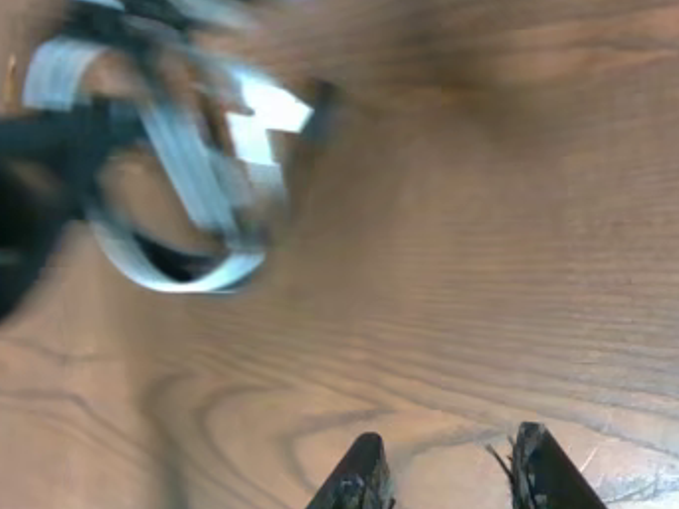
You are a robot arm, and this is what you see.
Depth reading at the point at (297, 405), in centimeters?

~44 centimetres

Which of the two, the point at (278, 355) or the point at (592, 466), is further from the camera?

the point at (278, 355)

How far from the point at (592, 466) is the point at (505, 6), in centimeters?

~24 centimetres

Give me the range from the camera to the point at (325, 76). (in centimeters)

~46 centimetres

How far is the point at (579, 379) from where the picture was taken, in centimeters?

~29 centimetres

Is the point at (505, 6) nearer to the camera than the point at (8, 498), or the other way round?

the point at (505, 6)

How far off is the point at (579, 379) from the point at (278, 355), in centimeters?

~23 centimetres

